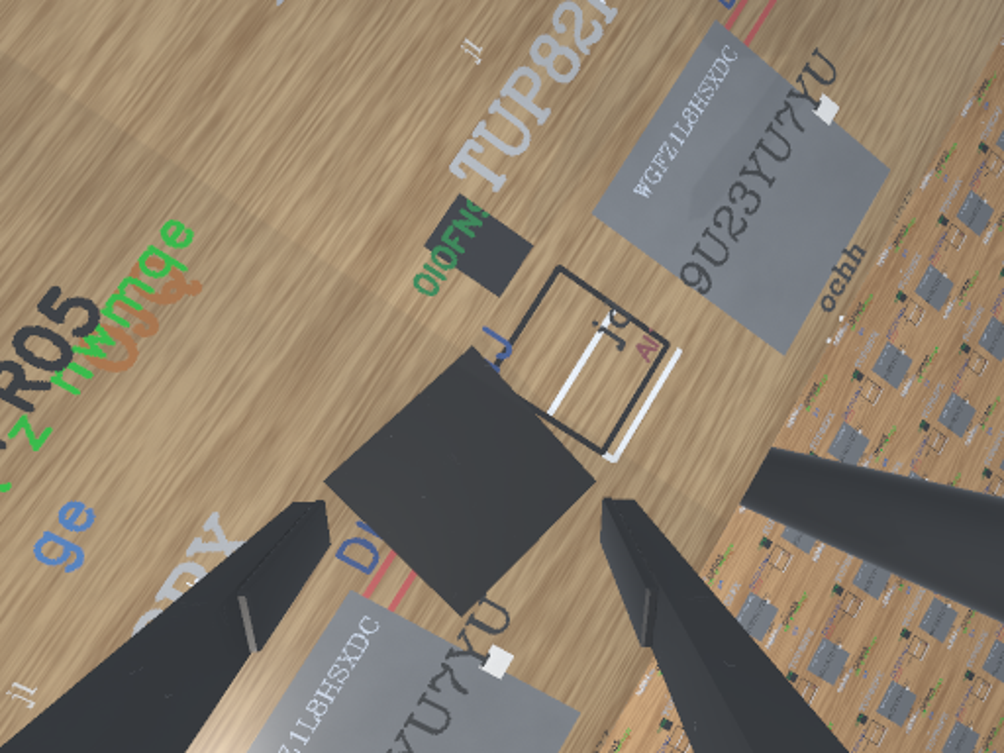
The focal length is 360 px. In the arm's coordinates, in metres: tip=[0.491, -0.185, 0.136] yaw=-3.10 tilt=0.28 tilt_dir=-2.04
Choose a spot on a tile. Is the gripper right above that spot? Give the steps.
Tile: at (461, 481)
Spot straight below the gripper: (457, 448)
Offset right in the picture ≈ 0.002 m
Offset up in the picture ≈ -0.017 m
Picture right, in the arm's axes = (cos(yaw), sin(yaw)) = (cos(-3.10), sin(-3.10)) = (-0.999, -0.042)
Picture up, in the arm's axes = (-sin(yaw), cos(yaw)) = (0.042, -0.999)
Move = offset right * picture right + offset up * picture up = 0.002 * (-0.999, -0.042) + (-0.017) * (0.042, -0.999) = (-0.003, 0.017) m
New position = tip + move = (0.491, -0.185) + (-0.003, 0.017) = (0.488, -0.168) m
Distance to move = sqrt((-0.003)^2 + 0.017^2) = 0.017 m
Lined up (within 0.02 m)? 0.017 < 0.02, so yes
